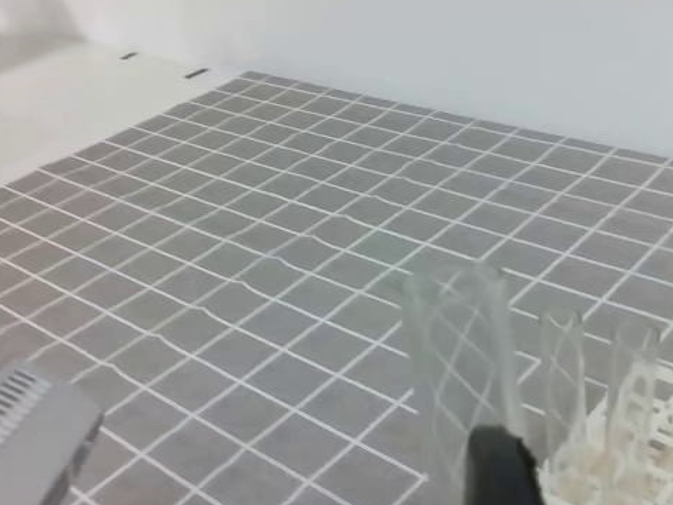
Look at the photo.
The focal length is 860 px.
Query: How far does the spot at pixel 496,164 lie from the point of view of this shot? Write numbers in words.
Result: seventy-five centimetres
Query: How far does the spot at pixel 93,53 lie from the point of view of this shot? Write numbers in words.
Result: one hundred sixteen centimetres
Query: How far does the spot at pixel 127,404 lie from the point of view of this shot? Write numbers in words.
Result: fifty-two centimetres
Query: How far does the spot at pixel 415,437 lie from the point of view of this shot? Write numbers in words.
Result: forty-seven centimetres
